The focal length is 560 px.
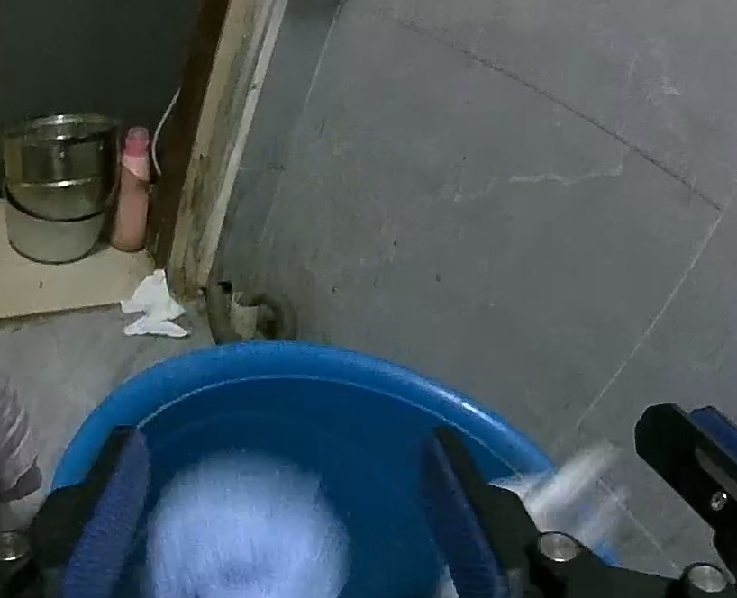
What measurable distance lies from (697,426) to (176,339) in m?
0.84

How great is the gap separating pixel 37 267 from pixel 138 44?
1.600ft

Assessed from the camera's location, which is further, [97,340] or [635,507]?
[97,340]

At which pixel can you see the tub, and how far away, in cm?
(313, 374), 31.3 cm

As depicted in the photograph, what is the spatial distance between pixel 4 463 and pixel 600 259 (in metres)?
0.54

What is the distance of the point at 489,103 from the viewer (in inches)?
23.63

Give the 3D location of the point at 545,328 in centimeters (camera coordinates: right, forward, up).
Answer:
(19.5, 58.5, -3.2)

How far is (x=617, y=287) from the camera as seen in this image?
0.52 metres

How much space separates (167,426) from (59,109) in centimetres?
93.6

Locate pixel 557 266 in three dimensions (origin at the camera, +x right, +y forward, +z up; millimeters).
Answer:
(203, 568, 34)

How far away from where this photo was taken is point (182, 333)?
34.35 inches

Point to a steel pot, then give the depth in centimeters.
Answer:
(56, 193), 78.8 centimeters

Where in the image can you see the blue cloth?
(245, 576)

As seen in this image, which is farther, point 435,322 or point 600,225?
point 435,322

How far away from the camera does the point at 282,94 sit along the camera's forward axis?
79.9cm

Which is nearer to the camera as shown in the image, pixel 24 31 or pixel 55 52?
pixel 24 31

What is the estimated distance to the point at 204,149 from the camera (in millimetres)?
818

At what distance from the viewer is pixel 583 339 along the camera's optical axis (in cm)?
55.3

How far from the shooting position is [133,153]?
2.937 ft

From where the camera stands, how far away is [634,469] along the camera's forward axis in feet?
1.68
